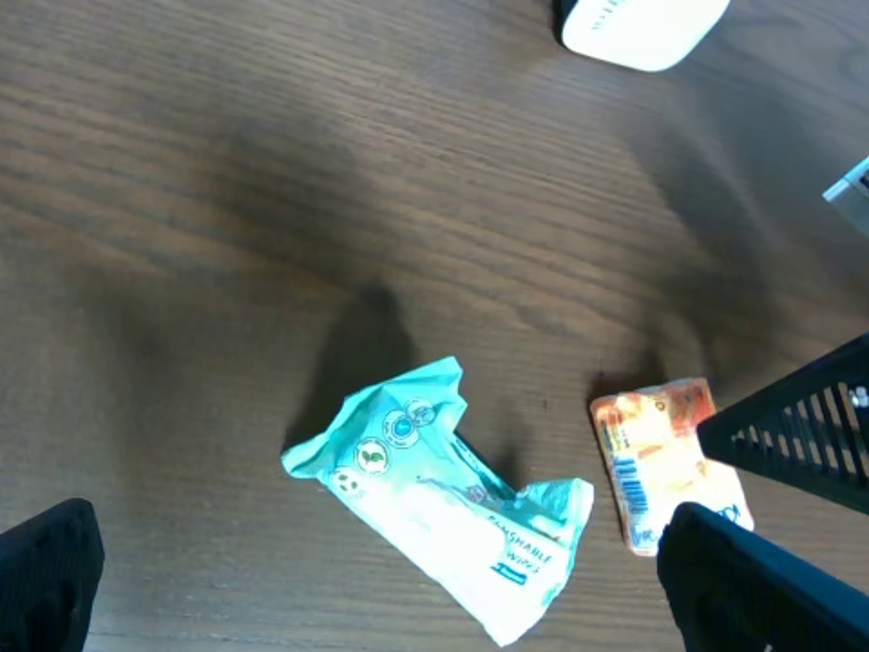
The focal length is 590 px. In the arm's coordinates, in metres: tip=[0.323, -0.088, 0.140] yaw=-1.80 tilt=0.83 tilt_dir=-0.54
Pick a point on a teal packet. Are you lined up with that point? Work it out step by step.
Teal packet: pixel (487, 535)
Going straight down, the gripper lands at: (250, 527)
Offset right in the image: about 0.079 m
Offset up in the image: about -0.001 m
Image right, in the arm's axes = (cos(yaw), sin(yaw)) = (cos(-1.80), sin(-1.80)) = (-0.227, -0.974)
Image up, in the arm's axes = (-sin(yaw), cos(yaw)) = (0.974, -0.227)
Move = offset right * image right + offset up * image up = 0.079 * (-0.227, -0.974) + (-0.001) * (0.974, -0.227) = (-0.019, -0.077) m
Target = tip + move = (0.323, -0.088) + (-0.019, -0.077) = (0.304, -0.165) m
Distance to move = sqrt((-0.019)^2 + (-0.077)^2) = 0.079 m
Lined up (within 0.02 m)? 0.079 >= 0.02, so no
